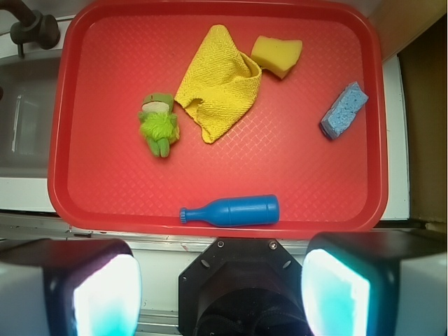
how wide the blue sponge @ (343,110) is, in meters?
0.03 meters
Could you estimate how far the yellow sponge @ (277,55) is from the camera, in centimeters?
27 centimeters
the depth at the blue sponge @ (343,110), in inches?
10 inches
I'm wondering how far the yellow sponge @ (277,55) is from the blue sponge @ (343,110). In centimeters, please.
10 centimeters
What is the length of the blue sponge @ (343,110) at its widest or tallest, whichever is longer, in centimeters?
7 centimeters
